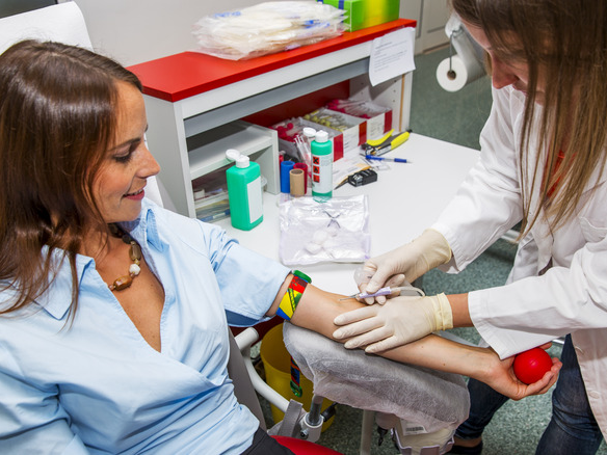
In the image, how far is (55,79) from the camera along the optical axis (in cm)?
83

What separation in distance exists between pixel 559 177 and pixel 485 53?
27cm

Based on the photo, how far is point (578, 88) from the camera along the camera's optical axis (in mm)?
811

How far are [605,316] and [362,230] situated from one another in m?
0.64

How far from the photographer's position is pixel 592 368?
109cm

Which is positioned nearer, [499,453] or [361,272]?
[361,272]

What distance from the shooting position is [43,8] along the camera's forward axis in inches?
41.9

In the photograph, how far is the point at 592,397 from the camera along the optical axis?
1099 millimetres

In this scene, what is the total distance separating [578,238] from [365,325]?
466mm

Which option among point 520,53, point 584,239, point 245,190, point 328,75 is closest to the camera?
point 520,53

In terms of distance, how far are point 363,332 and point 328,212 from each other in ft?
1.73

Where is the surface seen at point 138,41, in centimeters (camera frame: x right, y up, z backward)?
(-50, 57, -165)

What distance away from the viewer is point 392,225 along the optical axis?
1454 mm

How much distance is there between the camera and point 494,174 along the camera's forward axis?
1.25 meters

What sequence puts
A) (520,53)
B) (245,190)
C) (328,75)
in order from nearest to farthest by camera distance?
(520,53), (245,190), (328,75)

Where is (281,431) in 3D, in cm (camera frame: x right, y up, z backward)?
(-5, -43, -112)

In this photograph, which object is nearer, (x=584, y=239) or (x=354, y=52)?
(x=584, y=239)

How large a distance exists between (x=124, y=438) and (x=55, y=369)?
0.59 ft

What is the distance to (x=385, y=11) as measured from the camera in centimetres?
182

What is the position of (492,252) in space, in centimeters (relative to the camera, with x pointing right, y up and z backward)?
(91, -12, -255)

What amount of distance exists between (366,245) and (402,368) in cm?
46

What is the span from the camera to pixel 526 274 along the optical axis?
1.31 meters

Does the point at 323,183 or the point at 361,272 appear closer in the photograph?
the point at 361,272
